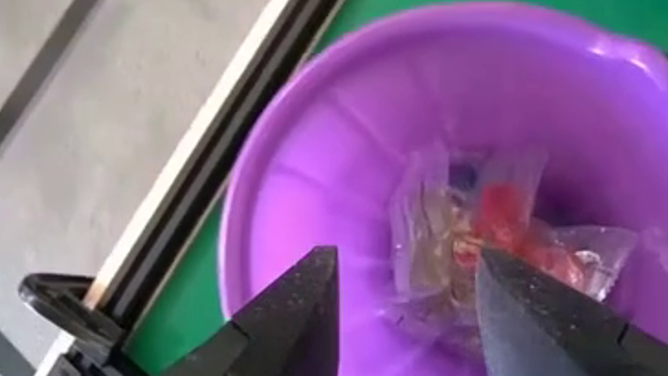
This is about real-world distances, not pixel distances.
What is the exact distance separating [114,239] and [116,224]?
0.110 ft

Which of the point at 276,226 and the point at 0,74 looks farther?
the point at 0,74

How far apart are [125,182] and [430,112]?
1.256 m

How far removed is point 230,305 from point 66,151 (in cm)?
141.2

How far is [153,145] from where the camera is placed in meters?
1.389

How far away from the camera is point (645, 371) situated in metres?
0.062

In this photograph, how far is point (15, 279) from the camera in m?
1.459

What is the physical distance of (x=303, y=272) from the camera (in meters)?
0.093

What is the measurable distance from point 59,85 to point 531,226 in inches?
59.51

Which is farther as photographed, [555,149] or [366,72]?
[555,149]

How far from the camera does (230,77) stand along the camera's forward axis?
0.380m

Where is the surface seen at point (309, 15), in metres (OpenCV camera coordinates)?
(-0.015, -0.105, 0.359)

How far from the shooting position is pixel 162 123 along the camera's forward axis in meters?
1.393

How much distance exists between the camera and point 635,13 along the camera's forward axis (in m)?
0.312

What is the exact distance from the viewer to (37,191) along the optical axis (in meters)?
1.484

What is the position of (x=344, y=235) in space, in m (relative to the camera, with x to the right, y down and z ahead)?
(0.005, 0.022, 0.283)

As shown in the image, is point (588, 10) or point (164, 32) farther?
point (164, 32)

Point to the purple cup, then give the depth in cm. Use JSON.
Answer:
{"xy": [623, 164], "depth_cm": 22.0}
